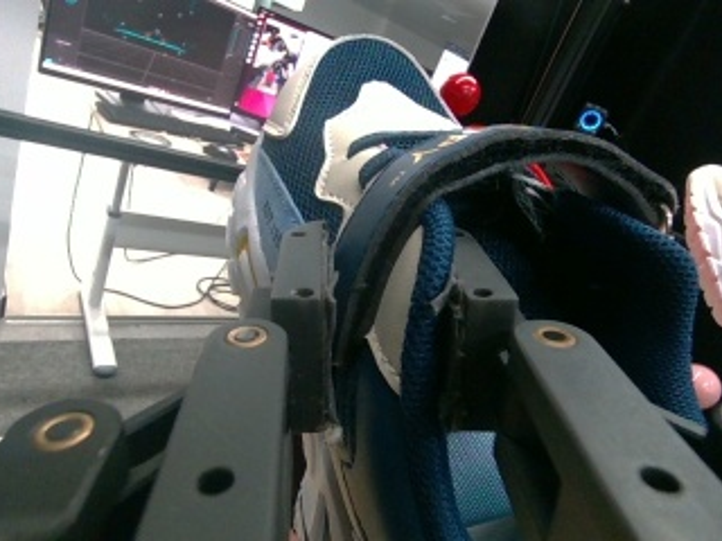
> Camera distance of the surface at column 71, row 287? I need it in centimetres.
Depth: 177.0 cm.
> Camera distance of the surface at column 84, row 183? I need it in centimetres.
Depth: 165.9 cm.
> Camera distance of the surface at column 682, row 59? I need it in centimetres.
Depth: 140.4 cm.
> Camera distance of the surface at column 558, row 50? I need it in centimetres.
Depth: 158.8 cm.
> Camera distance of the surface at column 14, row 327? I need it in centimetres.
Depth: 148.0 cm.
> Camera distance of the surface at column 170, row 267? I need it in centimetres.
Depth: 220.5 cm.
